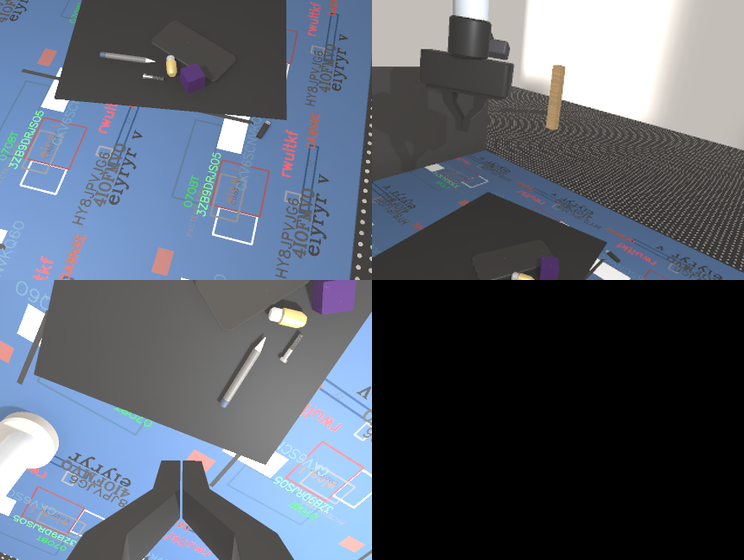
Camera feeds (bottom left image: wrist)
Q: Please determine whether the point at (229, 499) is closer to the camera than the block at (333, 294).
(a) No (b) Yes
A: a
Q: Camera-to-bolt at (290, 349) range?
(a) 0.718 m (b) 0.395 m
A: b
Q: What is the distance between the plug at (288, 317) and the block at (333, 294), measured point to point?
(a) 0.051 m (b) 0.024 m (c) 0.035 m
A: a
Q: Tell me the distance from the viewpoint to the plug at (288, 317).
(a) 0.365 m (b) 0.176 m
A: a
Q: please estimate depth for the pen at (242, 374)
(a) 0.410 m (b) 0.093 m (c) 0.045 m (d) 0.196 m
A: a
